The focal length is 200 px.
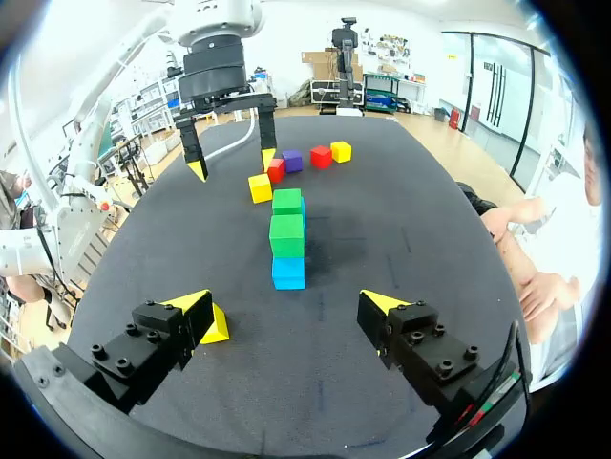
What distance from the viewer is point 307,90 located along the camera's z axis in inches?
126.68

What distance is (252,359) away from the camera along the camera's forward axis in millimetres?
150

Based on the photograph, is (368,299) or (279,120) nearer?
(368,299)

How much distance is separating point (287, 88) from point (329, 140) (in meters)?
3.659

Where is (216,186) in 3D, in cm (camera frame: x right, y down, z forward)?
(-14.0, -6.5, 34.8)

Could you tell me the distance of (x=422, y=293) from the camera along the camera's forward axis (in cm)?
17.6

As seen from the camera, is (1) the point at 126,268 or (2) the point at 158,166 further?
(2) the point at 158,166

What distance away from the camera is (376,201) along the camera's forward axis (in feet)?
0.941

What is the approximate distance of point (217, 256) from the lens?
0.779ft

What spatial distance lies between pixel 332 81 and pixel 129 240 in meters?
3.726

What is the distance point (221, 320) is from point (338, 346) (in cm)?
11.0

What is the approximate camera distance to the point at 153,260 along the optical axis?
0.238m

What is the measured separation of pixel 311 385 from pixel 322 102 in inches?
147.89

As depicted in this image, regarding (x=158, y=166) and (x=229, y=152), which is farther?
(x=158, y=166)

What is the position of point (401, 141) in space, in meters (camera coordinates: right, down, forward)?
(0.286, -0.214, 0.444)

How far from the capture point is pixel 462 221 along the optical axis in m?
0.239

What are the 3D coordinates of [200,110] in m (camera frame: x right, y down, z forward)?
(-0.114, -0.138, 0.202)

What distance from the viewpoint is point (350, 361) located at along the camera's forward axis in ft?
0.464

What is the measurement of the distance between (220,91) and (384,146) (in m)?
0.398

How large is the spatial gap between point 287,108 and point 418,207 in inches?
151.23

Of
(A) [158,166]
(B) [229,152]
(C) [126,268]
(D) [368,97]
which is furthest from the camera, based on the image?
(D) [368,97]

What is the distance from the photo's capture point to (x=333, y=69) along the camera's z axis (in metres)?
2.740

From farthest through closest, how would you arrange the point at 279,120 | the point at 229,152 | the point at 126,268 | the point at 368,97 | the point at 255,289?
1. the point at 368,97
2. the point at 279,120
3. the point at 229,152
4. the point at 126,268
5. the point at 255,289
